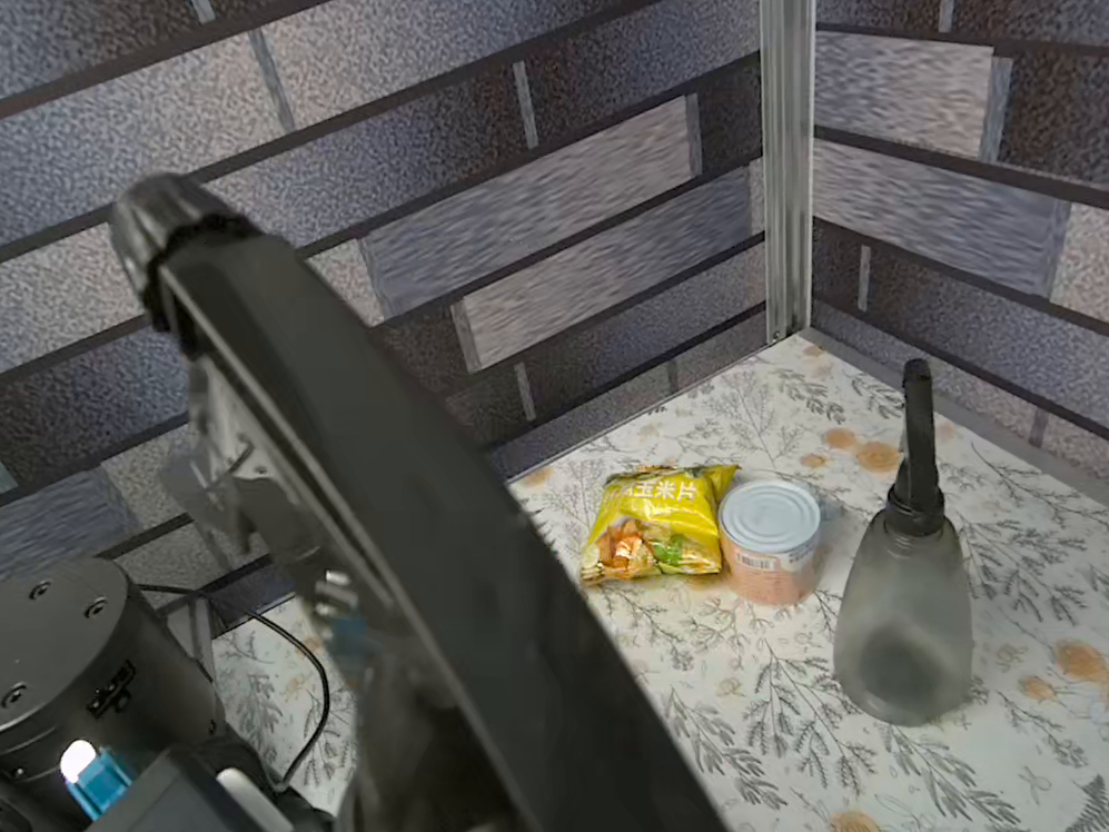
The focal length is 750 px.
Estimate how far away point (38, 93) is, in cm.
52.0
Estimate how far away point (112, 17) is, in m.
0.52
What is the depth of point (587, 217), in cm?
74.9
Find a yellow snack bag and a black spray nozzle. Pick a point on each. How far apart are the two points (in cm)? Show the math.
Yellow snack bag: pixel (654, 530), depth ≈ 62.9 cm
Black spray nozzle: pixel (913, 497), depth ≈ 42.9 cm
Gap in the image plane ≈ 11.0 cm
Depth gap = 62.9 - 42.9 = 20.0 cm
Straight-line distance = √(gap in the image plane² + depth gap²) = √(11.0² + 20.0²) = 22.8 cm
